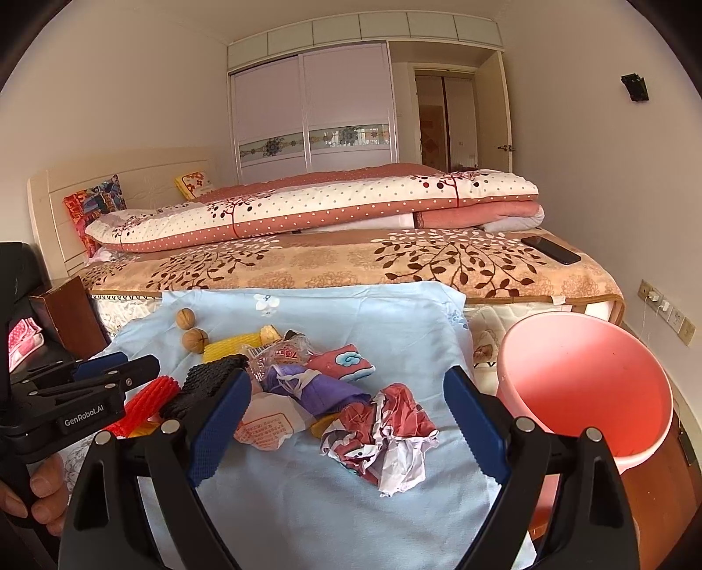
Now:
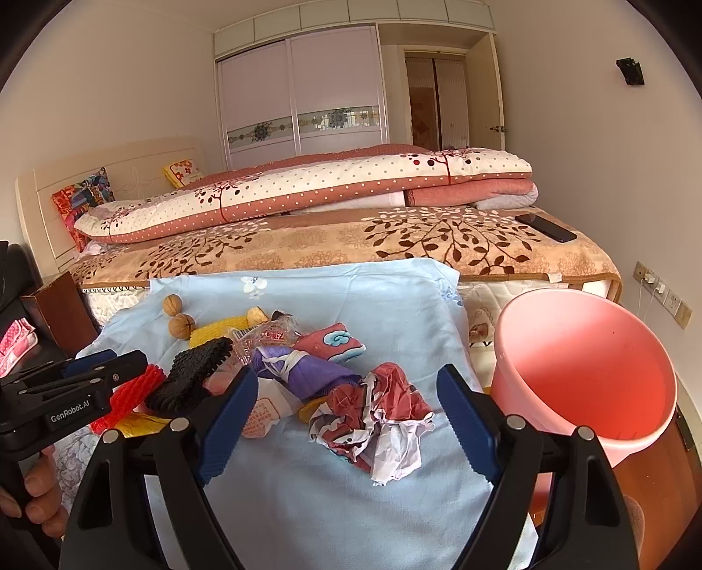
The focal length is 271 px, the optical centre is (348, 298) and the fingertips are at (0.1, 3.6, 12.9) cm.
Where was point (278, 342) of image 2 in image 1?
[291, 361]
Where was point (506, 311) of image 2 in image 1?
[509, 333]
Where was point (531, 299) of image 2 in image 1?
[534, 322]
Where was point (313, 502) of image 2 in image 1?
[322, 511]
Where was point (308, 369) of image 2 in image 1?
[321, 387]
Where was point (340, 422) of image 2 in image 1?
[352, 438]
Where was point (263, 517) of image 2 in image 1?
[275, 524]
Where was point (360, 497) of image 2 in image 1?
[368, 507]
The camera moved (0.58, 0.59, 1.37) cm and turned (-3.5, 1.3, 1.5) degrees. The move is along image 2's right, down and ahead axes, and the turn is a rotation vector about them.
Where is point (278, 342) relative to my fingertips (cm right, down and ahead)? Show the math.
Match in image 1: (291, 361)
Lens distortion: small
Without the rotation = (291, 361) rotated by (3.5, -1.3, -1.5) degrees = (287, 346)
Shift in x = 287 - 278 = 9 px, too small to triangulate
Depth by eye ≈ 23.2 cm
Right of the camera ≈ -6.2 cm
Down from the camera ≈ 3.9 cm
Offset = (right, down, depth) - fingertips = (-6.2, 3.9, 23.2) - (0.1, 3.6, 12.9) = (-6.3, 0.3, 10.3) cm
Between the fingers? no
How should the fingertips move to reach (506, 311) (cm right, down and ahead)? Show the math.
Match in image 1: (509, 333)
Lens distortion: too large to triangulate
Depth by eye ≈ 23.4 cm
Right of the camera ≈ 15.5 cm
Down from the camera ≈ 1.3 cm
Offset = (right, down, depth) - fingertips = (15.5, 1.3, 23.4) - (0.1, 3.6, 12.9) = (15.4, -2.3, 10.5) cm
Between the fingers? no
